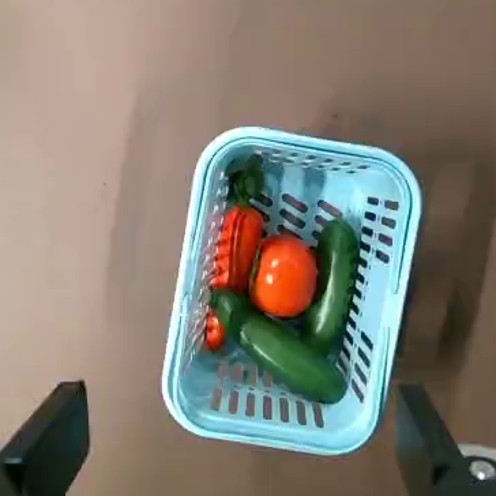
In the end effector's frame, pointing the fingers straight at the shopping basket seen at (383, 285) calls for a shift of 10.9 cm to the right and 6.0 cm down.
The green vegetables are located 38.8 cm from the end effector's fingertips.
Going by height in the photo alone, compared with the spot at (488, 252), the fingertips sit lower.
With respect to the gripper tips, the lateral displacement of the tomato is 1.7 cm to the right.
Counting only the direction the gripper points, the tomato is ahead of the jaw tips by 37.4 cm.
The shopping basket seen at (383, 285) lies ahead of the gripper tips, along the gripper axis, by 33.1 cm.
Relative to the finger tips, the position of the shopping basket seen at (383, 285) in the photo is higher.
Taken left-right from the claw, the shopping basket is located 10.9 cm to the right.
